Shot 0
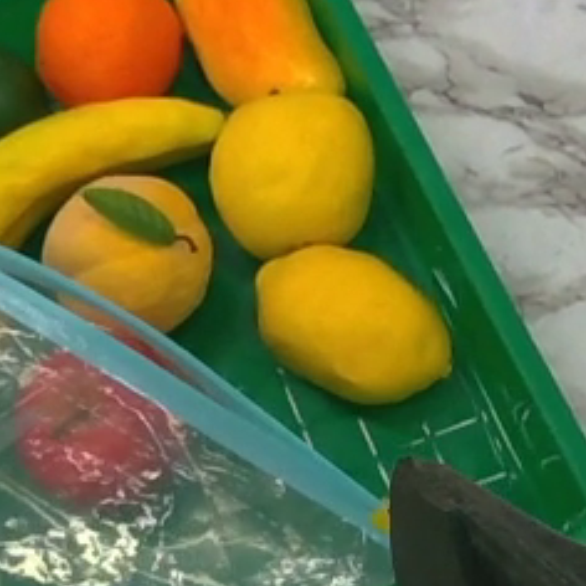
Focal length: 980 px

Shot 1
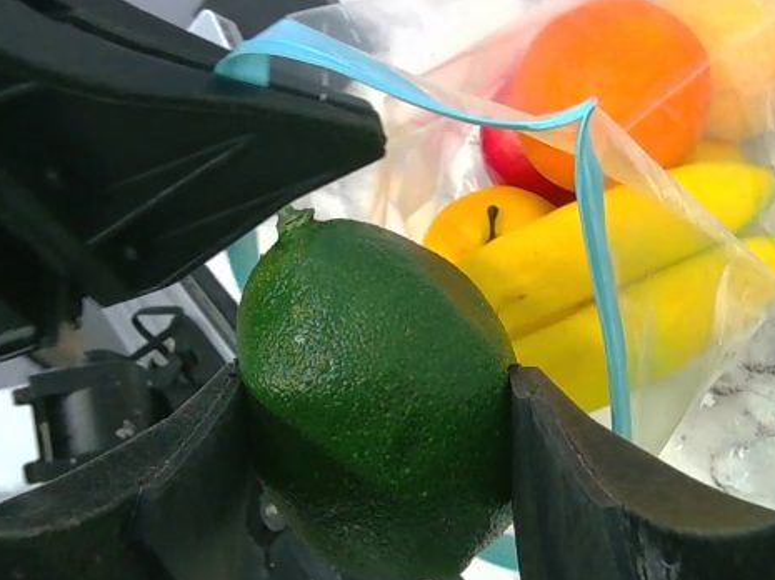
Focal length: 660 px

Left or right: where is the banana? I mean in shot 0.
left
